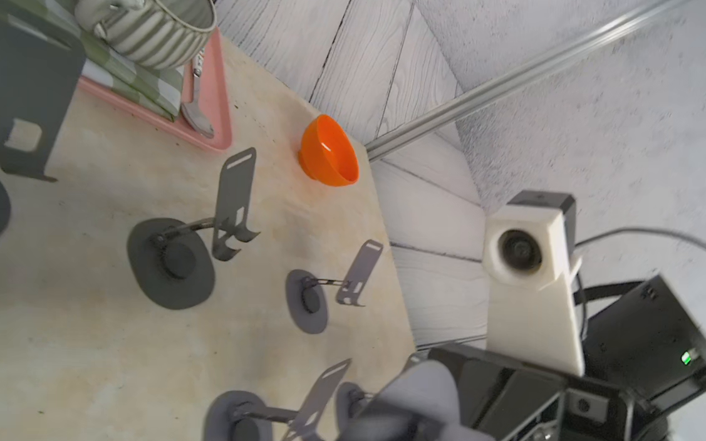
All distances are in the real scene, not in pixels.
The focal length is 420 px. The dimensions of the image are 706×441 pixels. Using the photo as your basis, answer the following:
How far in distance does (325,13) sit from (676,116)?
24.80 inches

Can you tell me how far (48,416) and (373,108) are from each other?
682 millimetres

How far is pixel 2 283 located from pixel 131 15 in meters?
0.220

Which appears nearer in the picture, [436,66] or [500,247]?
[500,247]

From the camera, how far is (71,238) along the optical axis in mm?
367

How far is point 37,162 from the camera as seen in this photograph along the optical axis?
30.0 centimetres

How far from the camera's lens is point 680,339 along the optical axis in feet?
0.666

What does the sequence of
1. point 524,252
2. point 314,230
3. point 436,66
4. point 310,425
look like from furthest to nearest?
point 436,66 → point 314,230 → point 310,425 → point 524,252

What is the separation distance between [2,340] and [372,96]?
653 millimetres

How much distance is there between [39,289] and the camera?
0.337 metres

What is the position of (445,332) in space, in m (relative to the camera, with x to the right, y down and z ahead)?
(0.192, 0.214, 0.826)

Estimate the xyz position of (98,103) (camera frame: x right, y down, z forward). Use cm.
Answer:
(-21.6, -9.6, 43.0)

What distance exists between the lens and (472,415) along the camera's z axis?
0.165 metres

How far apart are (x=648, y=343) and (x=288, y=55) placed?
654mm

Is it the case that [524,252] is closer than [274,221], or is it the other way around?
[524,252]

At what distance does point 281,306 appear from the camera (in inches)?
21.11

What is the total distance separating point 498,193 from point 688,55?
422 mm

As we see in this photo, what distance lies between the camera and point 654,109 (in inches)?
26.95

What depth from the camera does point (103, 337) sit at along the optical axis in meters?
0.358

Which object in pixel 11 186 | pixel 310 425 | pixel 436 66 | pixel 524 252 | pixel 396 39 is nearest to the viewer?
pixel 524 252

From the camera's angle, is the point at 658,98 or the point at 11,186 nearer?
the point at 11,186

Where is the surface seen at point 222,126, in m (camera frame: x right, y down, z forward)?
(-0.149, -0.105, 0.556)

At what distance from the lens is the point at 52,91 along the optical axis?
291 millimetres
